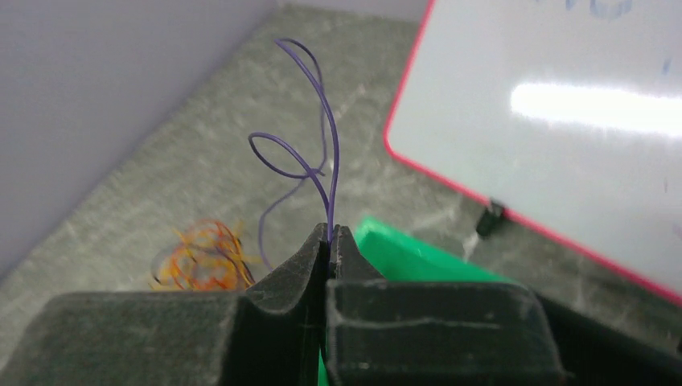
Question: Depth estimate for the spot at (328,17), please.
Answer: 23.4 inches

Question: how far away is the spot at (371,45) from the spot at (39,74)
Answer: 17.4 inches

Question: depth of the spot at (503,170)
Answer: 11.9 inches

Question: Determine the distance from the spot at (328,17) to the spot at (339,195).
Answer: 14.4 inches

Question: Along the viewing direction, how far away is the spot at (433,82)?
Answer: 13.6 inches

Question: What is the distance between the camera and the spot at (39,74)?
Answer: 17.3 inches

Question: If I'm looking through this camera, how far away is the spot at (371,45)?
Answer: 20.4 inches

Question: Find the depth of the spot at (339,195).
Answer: 15.4 inches

